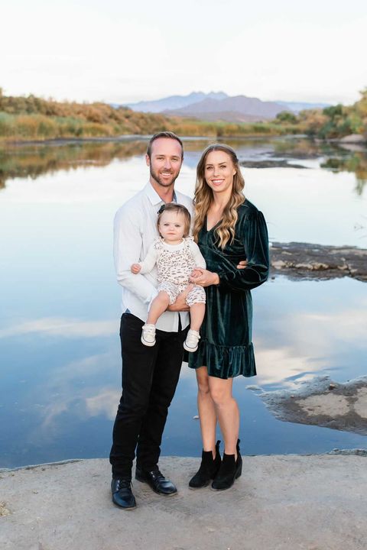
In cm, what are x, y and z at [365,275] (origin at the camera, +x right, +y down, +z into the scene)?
(221, 0, 836)

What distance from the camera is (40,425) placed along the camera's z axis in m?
4.38

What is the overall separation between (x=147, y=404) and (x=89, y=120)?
44.1 m

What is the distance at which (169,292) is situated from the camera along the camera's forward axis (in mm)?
3004

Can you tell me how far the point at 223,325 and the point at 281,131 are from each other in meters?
54.4

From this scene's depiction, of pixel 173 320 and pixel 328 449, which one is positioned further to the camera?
pixel 328 449

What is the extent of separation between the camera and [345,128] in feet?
138

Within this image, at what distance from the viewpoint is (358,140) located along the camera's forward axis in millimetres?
39969

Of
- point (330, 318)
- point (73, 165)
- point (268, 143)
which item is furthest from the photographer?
point (268, 143)

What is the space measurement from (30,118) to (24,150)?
6.38 metres

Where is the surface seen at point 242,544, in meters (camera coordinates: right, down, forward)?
(0.24, 1.09, 2.80)

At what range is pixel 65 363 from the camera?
537 cm

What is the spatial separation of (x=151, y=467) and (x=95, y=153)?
2557 centimetres

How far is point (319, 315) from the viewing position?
678 cm

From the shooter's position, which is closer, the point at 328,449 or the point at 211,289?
the point at 211,289

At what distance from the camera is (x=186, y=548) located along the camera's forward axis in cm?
278

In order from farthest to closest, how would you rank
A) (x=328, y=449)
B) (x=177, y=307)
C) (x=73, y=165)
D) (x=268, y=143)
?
(x=268, y=143)
(x=73, y=165)
(x=328, y=449)
(x=177, y=307)

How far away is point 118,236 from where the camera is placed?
309 centimetres

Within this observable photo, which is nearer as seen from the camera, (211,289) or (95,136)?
(211,289)

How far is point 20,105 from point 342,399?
3928 centimetres

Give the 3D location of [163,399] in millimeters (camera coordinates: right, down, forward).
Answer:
(-97, 596, 3311)

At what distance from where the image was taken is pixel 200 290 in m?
3.09

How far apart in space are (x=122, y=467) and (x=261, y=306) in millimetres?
4007
